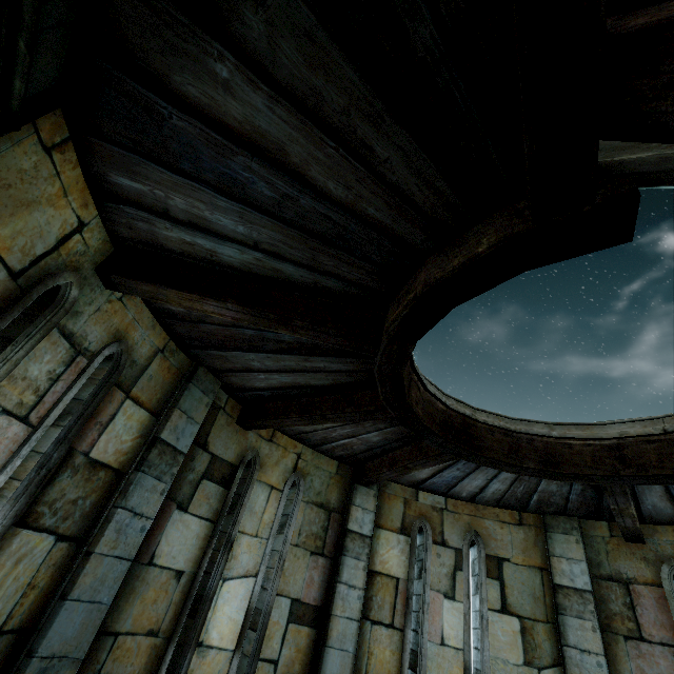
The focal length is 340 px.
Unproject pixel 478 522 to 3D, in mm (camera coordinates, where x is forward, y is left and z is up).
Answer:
(6090, -2560, -3359)

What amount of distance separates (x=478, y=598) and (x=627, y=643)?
6.18 feet

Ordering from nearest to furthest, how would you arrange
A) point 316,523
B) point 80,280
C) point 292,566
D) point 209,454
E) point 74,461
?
point 80,280, point 74,461, point 209,454, point 292,566, point 316,523

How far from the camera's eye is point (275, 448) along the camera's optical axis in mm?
5504

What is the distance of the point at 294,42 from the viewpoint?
161 centimetres

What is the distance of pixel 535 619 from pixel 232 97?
7450mm

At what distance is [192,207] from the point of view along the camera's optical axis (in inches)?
98.0

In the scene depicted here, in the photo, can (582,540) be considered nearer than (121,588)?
No

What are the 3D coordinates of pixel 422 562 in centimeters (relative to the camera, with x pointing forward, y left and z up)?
(573, -146, -384)

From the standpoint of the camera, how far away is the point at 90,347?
303 centimetres

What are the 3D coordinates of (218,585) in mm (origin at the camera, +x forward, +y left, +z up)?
(4262, 1498, -3136)

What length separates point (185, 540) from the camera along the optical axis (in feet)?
13.5

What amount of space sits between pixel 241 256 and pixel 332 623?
525 cm

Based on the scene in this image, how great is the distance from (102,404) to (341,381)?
95.3 inches

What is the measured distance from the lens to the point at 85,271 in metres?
2.79

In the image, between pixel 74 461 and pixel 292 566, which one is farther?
pixel 292 566

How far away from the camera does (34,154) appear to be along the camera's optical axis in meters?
2.06

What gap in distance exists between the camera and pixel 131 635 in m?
3.46

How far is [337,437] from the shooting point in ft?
17.3

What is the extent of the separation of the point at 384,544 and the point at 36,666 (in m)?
4.55

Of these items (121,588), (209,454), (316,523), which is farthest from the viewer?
(316,523)

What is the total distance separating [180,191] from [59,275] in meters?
1.12

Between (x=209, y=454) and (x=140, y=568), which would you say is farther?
(x=209, y=454)
